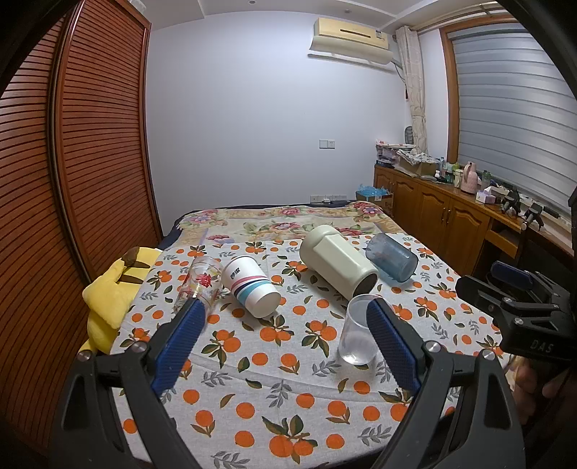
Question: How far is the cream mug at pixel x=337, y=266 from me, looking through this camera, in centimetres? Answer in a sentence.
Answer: The cream mug at pixel x=337, y=266 is at a depth of 34.0 centimeters.

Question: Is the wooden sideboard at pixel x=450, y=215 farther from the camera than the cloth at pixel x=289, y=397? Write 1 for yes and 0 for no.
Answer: 1

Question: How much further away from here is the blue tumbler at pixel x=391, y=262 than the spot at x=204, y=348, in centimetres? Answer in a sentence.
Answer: The depth of the blue tumbler at pixel x=391, y=262 exceeds that of the spot at x=204, y=348 by 12.5 centimeters.

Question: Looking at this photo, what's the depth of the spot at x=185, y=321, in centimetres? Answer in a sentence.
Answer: Along the camera's viewing axis, the spot at x=185, y=321 is 8.9 centimeters out.

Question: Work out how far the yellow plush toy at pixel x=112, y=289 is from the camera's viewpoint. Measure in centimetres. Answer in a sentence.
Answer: The distance from the camera to the yellow plush toy at pixel x=112, y=289 is 43.0 centimeters.

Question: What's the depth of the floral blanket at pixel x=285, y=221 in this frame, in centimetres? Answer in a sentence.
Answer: The picture puts the floral blanket at pixel x=285, y=221 at a depth of 133.7 centimeters.

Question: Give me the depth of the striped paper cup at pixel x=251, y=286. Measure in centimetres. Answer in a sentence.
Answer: The striped paper cup at pixel x=251, y=286 is at a depth of 30.4 centimeters.

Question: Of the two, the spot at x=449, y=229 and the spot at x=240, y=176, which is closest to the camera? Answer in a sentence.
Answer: From the camera's viewpoint, the closer of the spot at x=449, y=229 and the spot at x=240, y=176 is the spot at x=449, y=229.

